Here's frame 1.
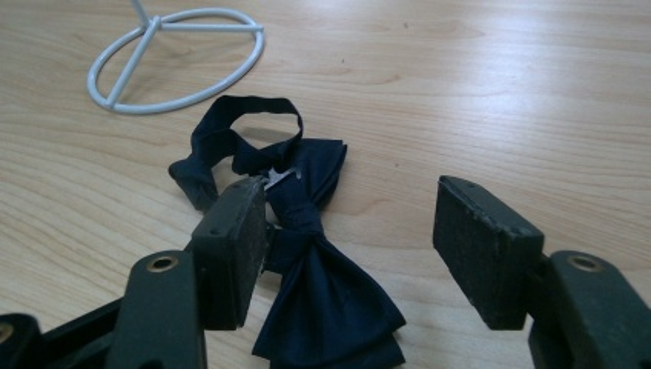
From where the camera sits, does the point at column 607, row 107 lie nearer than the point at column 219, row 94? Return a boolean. True
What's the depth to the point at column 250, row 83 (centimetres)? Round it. 23 centimeters.
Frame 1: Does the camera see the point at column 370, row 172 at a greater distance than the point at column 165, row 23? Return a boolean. False
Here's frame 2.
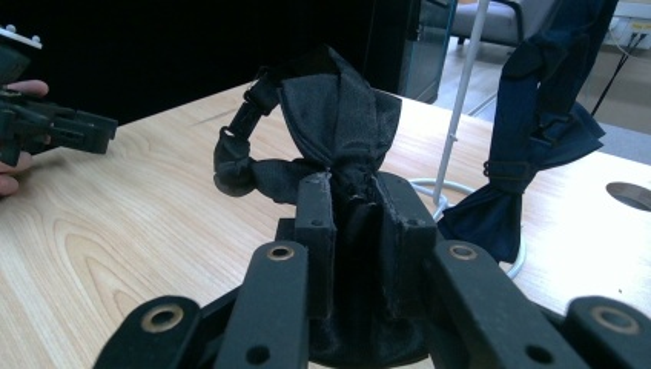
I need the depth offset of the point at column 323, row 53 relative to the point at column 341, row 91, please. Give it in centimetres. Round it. 3 centimeters.
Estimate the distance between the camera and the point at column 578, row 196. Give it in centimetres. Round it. 33 centimeters.
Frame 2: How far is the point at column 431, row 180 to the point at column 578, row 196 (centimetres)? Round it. 15 centimeters.
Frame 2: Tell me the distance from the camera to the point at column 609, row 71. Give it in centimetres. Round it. 112 centimeters.
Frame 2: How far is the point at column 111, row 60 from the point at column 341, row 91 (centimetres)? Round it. 108 centimeters.
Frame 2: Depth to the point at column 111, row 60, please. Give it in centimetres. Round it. 95 centimeters.
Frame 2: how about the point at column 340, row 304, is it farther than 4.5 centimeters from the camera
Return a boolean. True
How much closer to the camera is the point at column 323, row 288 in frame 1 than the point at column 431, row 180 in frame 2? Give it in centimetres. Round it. 22 centimeters.
